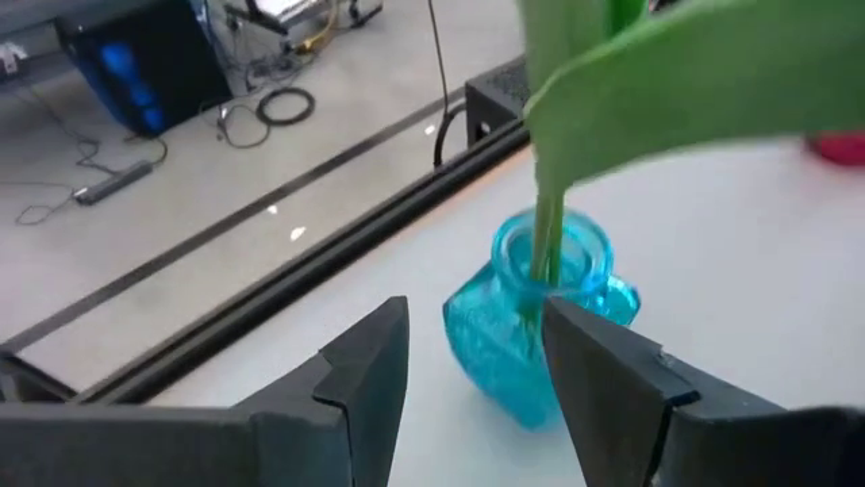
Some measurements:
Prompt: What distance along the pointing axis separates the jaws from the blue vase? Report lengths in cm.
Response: 7.8 cm

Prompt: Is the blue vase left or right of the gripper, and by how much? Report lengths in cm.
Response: 1.5 cm to the right

